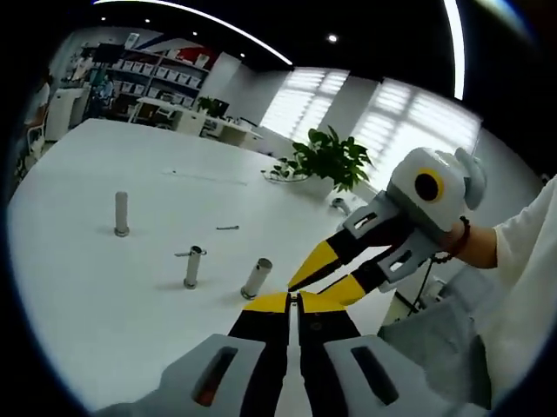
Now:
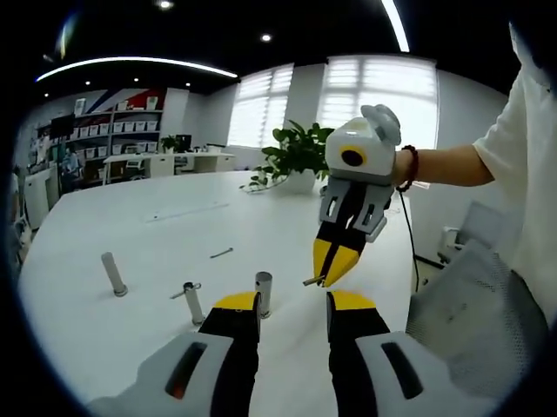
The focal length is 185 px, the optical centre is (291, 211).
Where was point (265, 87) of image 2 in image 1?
[314, 83]
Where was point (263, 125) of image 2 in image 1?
[299, 119]
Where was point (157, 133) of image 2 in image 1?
[197, 90]
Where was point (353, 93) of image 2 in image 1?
[396, 120]
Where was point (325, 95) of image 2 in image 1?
[368, 113]
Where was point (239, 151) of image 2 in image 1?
[269, 135]
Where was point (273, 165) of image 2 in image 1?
[298, 162]
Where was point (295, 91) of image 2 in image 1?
[341, 98]
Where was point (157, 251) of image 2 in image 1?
[168, 205]
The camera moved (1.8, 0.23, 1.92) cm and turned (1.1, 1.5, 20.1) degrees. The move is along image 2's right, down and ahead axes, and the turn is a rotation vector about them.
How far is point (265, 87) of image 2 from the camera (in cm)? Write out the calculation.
In image 1: (314, 83)
Lens distortion: too large to triangulate
Depth: about 322.5 cm
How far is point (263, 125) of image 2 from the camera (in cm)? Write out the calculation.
In image 1: (299, 119)
Lens distortion: too large to triangulate
Depth: about 338.6 cm
